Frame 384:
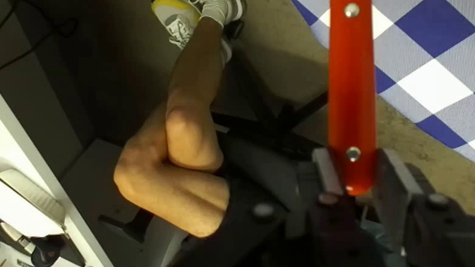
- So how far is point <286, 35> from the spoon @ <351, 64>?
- approx. 1.30 m
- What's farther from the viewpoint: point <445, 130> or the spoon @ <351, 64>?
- point <445, 130>
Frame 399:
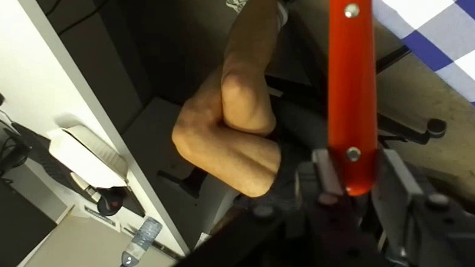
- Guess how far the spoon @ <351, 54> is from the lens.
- approx. 0.16 m
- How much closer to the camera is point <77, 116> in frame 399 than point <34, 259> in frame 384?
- 0.34 m
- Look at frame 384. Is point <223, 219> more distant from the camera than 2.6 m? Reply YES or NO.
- NO
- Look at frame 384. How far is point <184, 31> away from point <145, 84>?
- approx. 0.69 m
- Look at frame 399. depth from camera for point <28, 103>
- approx. 1.23 m
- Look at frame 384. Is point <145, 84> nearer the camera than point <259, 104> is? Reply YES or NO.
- NO
